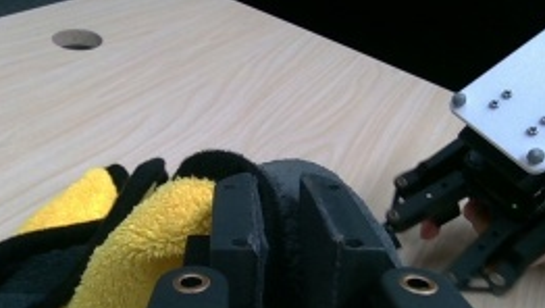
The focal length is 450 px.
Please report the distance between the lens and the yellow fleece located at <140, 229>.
Roughly 10.8 centimeters from the viewpoint.
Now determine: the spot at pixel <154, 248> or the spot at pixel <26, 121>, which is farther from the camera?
Probably the spot at pixel <26, 121>.
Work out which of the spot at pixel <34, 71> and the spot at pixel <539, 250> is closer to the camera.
Should be the spot at pixel <539, 250>.
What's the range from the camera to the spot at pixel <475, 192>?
The depth is 26.7 centimeters.
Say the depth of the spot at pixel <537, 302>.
Looks like 31.2 centimeters.
